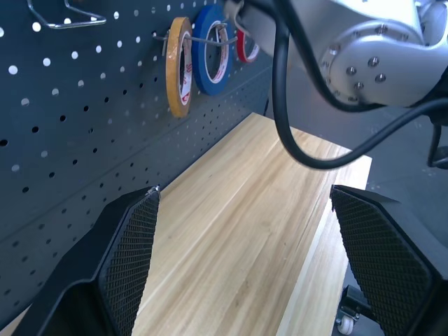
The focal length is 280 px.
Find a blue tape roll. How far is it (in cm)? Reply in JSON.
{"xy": [211, 14], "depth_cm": 33.0}
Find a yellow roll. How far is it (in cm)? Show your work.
Pixel: (178, 87)
Endpoints: (179, 17), (179, 117)
Apparent span = 117 - 17 = 100 px
Physical span: about 9.8 cm
Depth = focal length * physical span / apparent span = 280 * 9.8 / 100 = 27.4 cm
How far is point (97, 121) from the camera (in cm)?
26.9
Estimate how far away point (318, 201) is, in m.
0.440
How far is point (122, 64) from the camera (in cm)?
26.6
